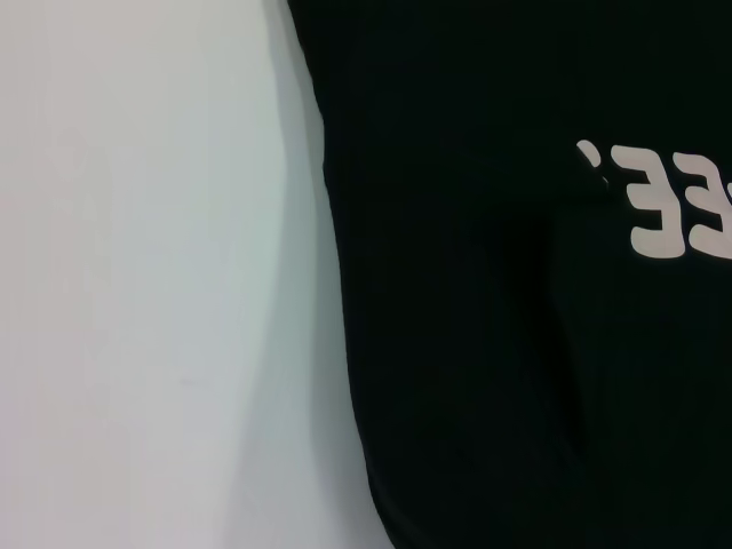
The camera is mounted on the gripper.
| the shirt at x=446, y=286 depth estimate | 239 millimeters. |
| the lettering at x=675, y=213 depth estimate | 314 millimeters. |
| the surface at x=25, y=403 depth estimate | 176 millimeters. |
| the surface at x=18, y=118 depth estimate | 198 millimeters. |
